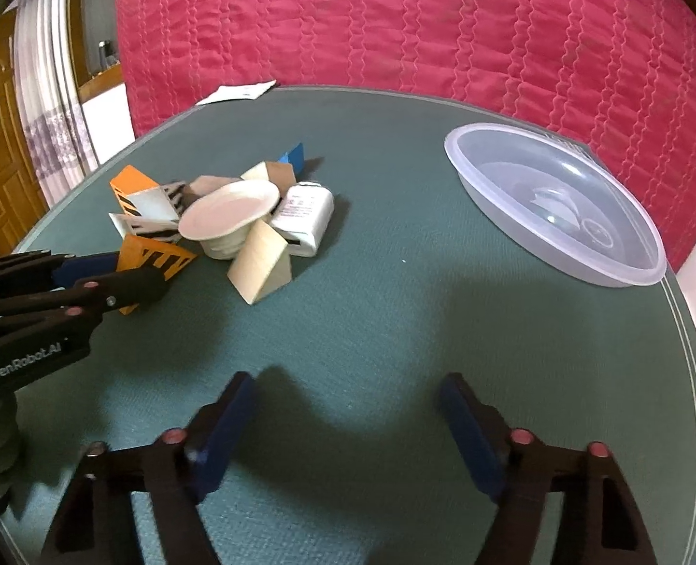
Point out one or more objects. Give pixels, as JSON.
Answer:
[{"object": "clear plastic bowl", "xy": [554, 201]}]

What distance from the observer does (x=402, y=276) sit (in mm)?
163

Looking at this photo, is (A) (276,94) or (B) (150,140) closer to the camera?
(B) (150,140)

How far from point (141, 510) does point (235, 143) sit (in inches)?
13.56

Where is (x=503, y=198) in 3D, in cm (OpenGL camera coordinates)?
(9.3, 5.2, -15.7)

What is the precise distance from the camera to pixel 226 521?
81 mm

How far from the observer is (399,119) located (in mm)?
344

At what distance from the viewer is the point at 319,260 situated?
17.1cm

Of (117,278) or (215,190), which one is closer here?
(117,278)

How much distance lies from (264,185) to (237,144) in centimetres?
16.4

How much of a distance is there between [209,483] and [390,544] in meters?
0.071

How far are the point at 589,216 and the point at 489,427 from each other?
10.48 inches

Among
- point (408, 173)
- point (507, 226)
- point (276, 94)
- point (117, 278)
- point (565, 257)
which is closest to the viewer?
point (117, 278)

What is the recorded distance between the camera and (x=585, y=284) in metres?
0.161

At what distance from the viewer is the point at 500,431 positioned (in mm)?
71

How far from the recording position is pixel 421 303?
151mm

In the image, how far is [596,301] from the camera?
5.96 inches

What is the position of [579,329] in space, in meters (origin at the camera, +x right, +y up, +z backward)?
(0.140, -0.026, -0.138)
